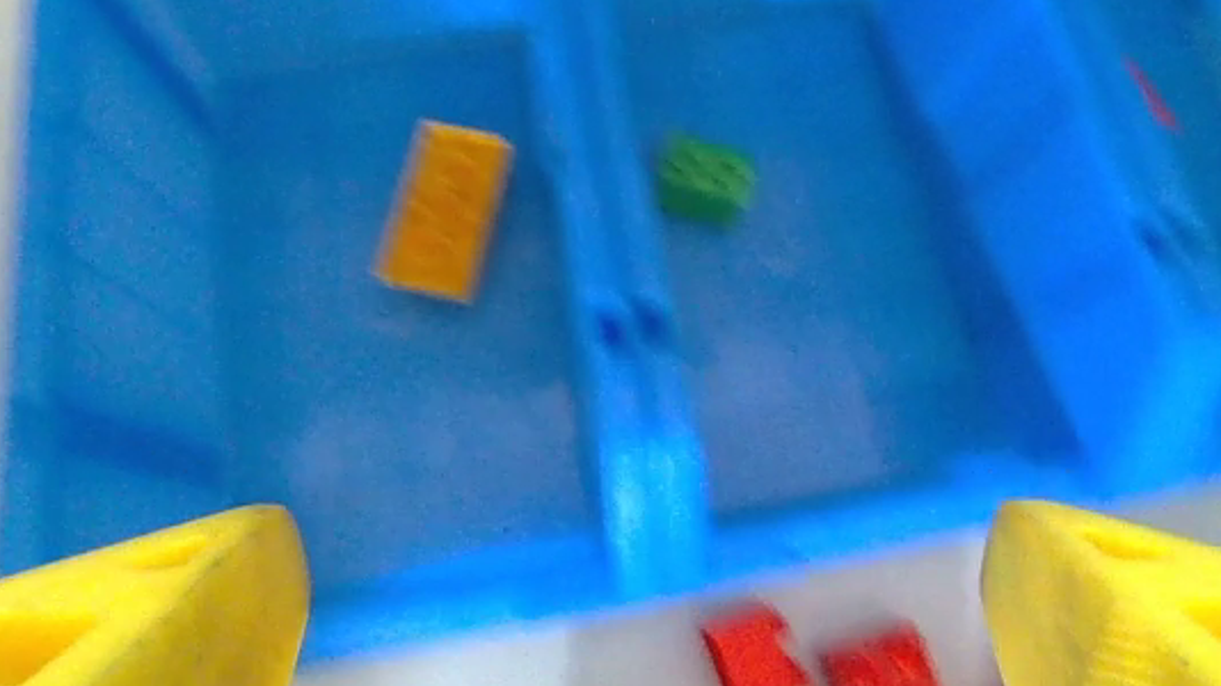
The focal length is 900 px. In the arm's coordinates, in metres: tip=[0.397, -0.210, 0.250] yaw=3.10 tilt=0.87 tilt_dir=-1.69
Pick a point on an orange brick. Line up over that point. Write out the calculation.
Orange brick: pixel (447, 211)
Going straight down, the gripper lands at: (584, 592)
Error right in the picture ≈ -0.051 m
Error up in the picture ≈ 0.129 m
Picture right, in the arm's axes = (cos(yaw), sin(yaw)) = (cos(3.10), sin(3.10)) = (-0.999, 0.042)
Picture up, in the arm's axes = (-sin(yaw), cos(yaw)) = (-0.042, -0.999)
Move = error right · picture right + error up · picture up = -0.051 · (-0.999, 0.042) + 0.129 · (-0.042, -0.999) = (0.046, -0.131) m
New position = tip + move = (0.397, -0.210) + (0.046, -0.131) = (0.443, -0.341) m
Length of the move = √(0.046² + (-0.131)²) = 0.139 m
Lined up before the move (within 0.02 m)? 0.139 ≥ 0.02, so no
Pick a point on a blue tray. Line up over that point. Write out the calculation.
Blue tray: pixel (104, 126)
Going straight down, the gripper lands at: (584, 592)
Error right in the picture ≈ -0.146 m
Error up in the picture ≈ 0.128 m
Picture right, in the arm's axes = (cos(yaw), sin(yaw)) = (cos(3.10), sin(3.10)) = (-0.999, 0.042)
Picture up, in the arm's axes = (-sin(yaw), cos(yaw)) = (-0.042, -0.999)
Move = error right · picture right + error up · picture up = -0.146 · (-0.999, 0.042) + 0.128 · (-0.042, -0.999) = (0.140, -0.134) m
New position = tip + move = (0.397, -0.210) + (0.140, -0.134) = (0.537, -0.344) m
Length of the move = √(0.140² + (-0.134)²) = 0.194 m
Lined up before the move (within 0.02 m)? 0.194 ≥ 0.02, so no
